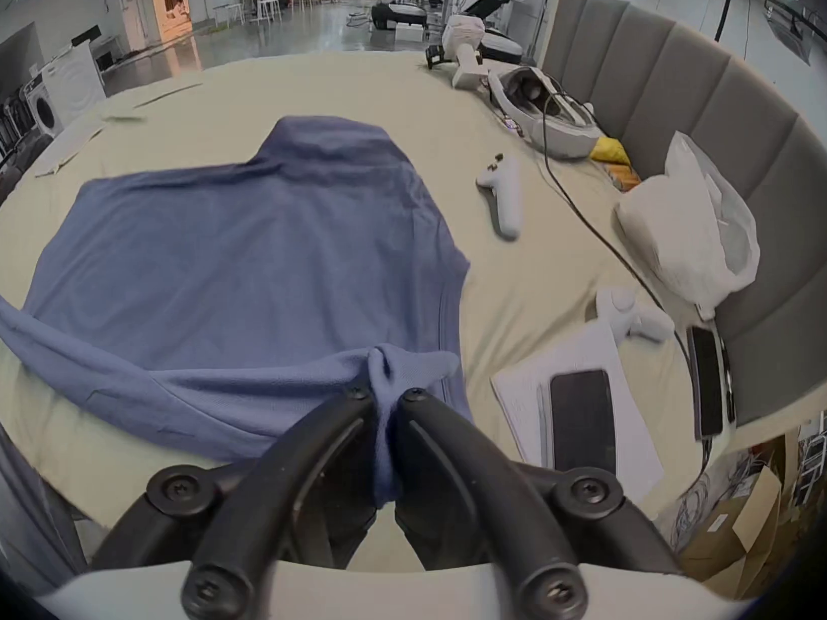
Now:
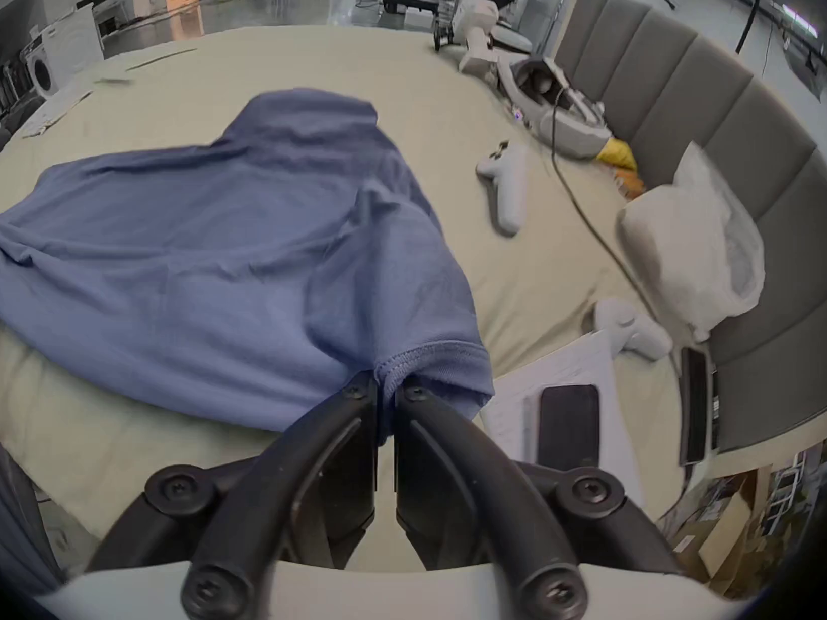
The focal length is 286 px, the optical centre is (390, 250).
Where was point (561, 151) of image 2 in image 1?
[554, 155]
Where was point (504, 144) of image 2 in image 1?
[499, 156]
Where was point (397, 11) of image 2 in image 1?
[387, 28]
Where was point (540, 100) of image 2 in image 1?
[531, 108]
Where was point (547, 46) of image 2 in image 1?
[536, 47]
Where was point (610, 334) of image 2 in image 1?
[612, 320]
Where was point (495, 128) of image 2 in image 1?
[490, 140]
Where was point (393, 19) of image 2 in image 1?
[385, 36]
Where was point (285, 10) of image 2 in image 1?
[278, 35]
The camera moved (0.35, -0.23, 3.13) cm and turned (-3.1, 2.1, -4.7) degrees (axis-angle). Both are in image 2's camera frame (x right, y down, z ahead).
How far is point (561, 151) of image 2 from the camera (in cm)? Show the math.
Same point in image 1: (554, 155)
Lens distortion: too large to triangulate
Depth by eye ≈ 41.0 cm
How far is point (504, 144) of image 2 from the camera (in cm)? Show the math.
Same point in image 1: (499, 156)
Lens distortion: too large to triangulate
Depth by eye ≈ 32.7 cm
